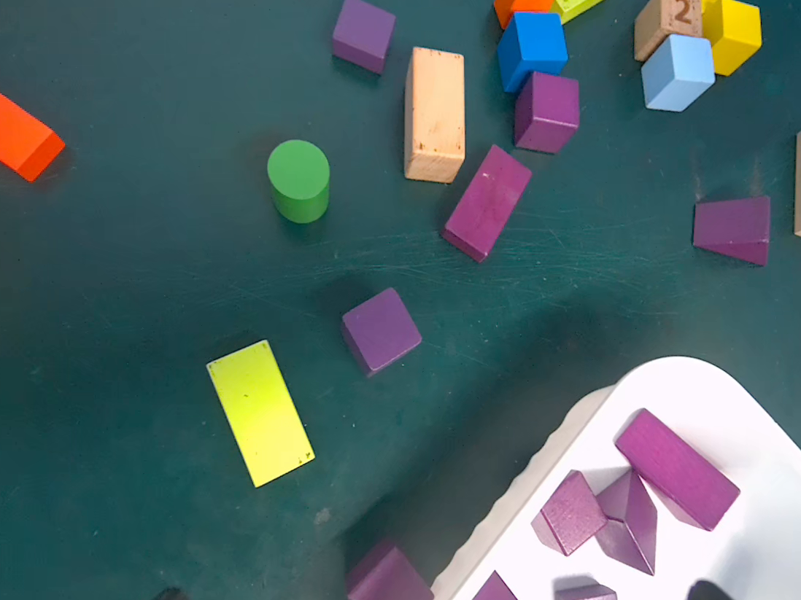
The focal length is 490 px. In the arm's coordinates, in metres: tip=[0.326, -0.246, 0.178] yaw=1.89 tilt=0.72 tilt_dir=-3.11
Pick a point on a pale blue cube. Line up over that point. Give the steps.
Pale blue cube: at (680, 73)
Where the gripper would land: (359, 493)
Offset right in the image ≈ 0.187 m
Offset up in the image ≈ 0.229 m
Image right, in the arm's axes = (cos(yaw), sin(yaw)) = (cos(1.89), sin(1.89)) = (-0.314, 0.949)
Image up, in the arm's axes = (-sin(yaw), cos(yaw)) = (-0.949, -0.314)
Move = offset right * image right + offset up * image up = 0.187 * (-0.314, 0.949) + 0.229 * (-0.949, -0.314) = (-0.276, 0.106) m
New position = tip + move = (0.326, -0.246) + (-0.276, 0.106) = (0.050, -0.140) m
Length of the move = sqrt((-0.276)^2 + 0.106^2) = 0.296 m
Lined up before moving (within 0.02 m)? 0.296 >= 0.02, so no
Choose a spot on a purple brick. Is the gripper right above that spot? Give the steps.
Purple brick: at (480, 216)
Where the gripper would land: (359, 493)
Offset right in the image ≈ 0.062 m
Offset up in the image ≈ 0.137 m
Image right, in the arm's axes = (cos(yaw), sin(yaw)) = (cos(1.89), sin(1.89)) = (-0.314, 0.949)
Image up, in the arm's axes = (-sin(yaw), cos(yaw)) = (-0.949, -0.314)
Move = offset right * image right + offset up * image up = 0.062 * (-0.314, 0.949) + 0.137 * (-0.949, -0.314) = (-0.149, 0.016) m
New position = tip + move = (0.326, -0.246) + (-0.149, 0.016) = (0.177, -0.230) m
Length of the move = sqrt((-0.149)^2 + 0.016^2) = 0.150 m
Lined up (within 0.02 m)? 0.150 >= 0.02, so no
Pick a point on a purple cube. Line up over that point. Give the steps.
Purple cube: at (364, 28)
Where the gripper would land: (359, 493)
Offset right in the image ≈ -0.004 m
Offset up in the image ≈ 0.235 m
Image right, in the arm's axes = (cos(yaw), sin(yaw)) = (cos(1.89), sin(1.89)) = (-0.314, 0.949)
Image up, in the arm's axes = (-sin(yaw), cos(yaw)) = (-0.949, -0.314)
Move = offset right * image right + offset up * image up = -0.004 * (-0.314, 0.949) + 0.235 * (-0.949, -0.314) = (-0.222, -0.078) m
New position = tip + move = (0.326, -0.246) + (-0.222, -0.078) = (0.104, -0.324) m
Length of the move = sqrt((-0.222)^2 + (-0.078)^2) = 0.235 m
Lined up before moving (within 0.02 m)? 0.235 >= 0.02, so no
